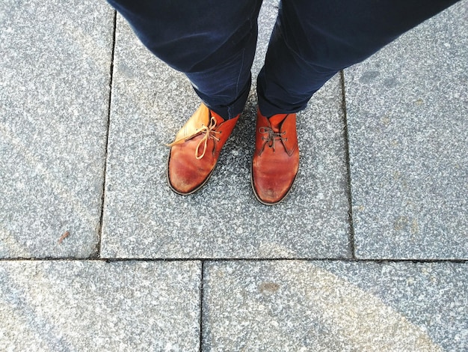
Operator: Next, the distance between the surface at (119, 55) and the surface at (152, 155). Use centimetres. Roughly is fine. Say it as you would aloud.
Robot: Twenty-seven centimetres
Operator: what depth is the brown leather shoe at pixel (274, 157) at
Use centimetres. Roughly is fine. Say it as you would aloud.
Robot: One hundred forty-five centimetres
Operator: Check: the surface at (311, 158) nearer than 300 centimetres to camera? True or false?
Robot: True
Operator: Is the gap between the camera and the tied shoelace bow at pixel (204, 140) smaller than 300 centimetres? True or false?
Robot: True
